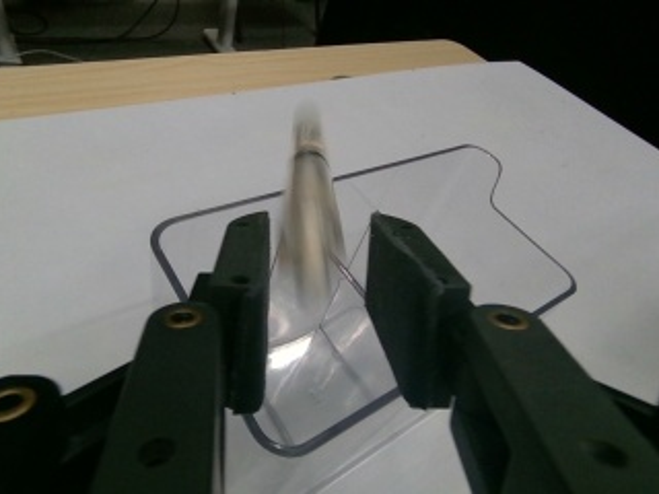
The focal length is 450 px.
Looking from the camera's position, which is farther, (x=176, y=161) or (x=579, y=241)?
(x=579, y=241)

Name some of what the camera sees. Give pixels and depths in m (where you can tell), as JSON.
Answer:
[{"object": "container", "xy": [472, 206], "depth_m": 0.177}, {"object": "pen", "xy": [311, 229]}]

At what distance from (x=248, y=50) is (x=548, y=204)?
1612mm

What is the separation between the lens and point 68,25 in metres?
1.479

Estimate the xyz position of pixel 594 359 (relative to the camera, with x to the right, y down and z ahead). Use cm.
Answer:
(14.7, 6.3, 26.2)

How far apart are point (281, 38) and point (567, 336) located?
1881mm

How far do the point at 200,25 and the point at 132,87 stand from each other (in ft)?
5.349

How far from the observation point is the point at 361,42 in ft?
4.388

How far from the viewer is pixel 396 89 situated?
417 millimetres

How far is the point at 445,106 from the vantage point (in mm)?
421

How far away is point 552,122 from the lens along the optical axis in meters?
0.463

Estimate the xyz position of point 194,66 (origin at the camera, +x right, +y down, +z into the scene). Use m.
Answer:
(-0.120, -0.161, 0.388)

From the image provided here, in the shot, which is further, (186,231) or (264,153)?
(264,153)

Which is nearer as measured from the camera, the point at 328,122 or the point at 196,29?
the point at 328,122

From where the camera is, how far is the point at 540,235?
32.6cm

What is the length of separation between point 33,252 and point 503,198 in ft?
1.011

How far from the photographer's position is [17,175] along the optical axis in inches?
8.90

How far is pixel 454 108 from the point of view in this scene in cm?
42.3
